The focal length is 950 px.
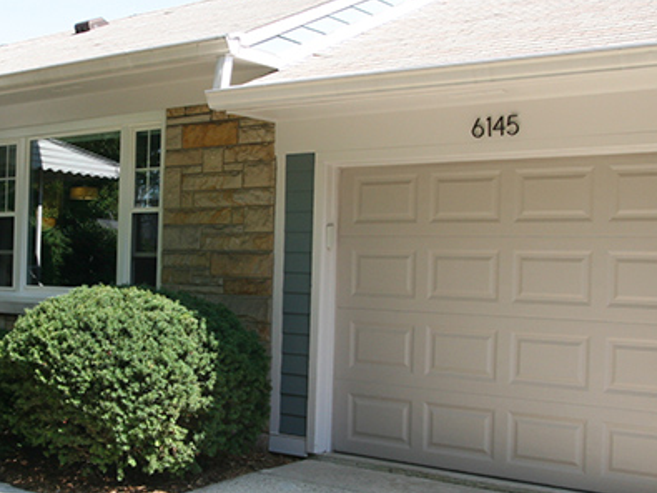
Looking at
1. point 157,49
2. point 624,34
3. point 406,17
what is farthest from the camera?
point 406,17

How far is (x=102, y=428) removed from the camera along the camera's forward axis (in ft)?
17.8

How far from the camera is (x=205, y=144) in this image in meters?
7.34

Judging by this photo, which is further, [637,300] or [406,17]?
[406,17]

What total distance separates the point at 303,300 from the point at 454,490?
66.6 inches

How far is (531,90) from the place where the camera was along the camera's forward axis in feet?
18.5

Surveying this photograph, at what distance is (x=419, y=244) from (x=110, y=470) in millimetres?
2549

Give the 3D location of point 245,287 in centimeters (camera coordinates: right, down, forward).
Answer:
(-62, 30, 710)

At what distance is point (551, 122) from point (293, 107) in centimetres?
160

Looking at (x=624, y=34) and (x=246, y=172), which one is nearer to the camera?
(x=624, y=34)

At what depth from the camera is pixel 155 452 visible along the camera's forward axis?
5.57 metres

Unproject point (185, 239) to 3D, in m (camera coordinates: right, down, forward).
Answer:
(-1.13, -0.06, 7.41)

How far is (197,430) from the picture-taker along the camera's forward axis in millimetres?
5919

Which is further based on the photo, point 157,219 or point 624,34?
point 157,219

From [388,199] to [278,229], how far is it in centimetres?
84

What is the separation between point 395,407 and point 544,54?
8.77ft

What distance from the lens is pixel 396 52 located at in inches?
254

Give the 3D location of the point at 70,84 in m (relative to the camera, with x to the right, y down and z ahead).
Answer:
(-2.10, -1.33, 7.59)

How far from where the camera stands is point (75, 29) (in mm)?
10974

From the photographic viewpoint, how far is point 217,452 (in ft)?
19.8

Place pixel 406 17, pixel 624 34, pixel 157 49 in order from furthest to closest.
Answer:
pixel 406 17
pixel 157 49
pixel 624 34

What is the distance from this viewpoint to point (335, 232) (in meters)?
6.85

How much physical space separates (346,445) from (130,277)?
2334 mm
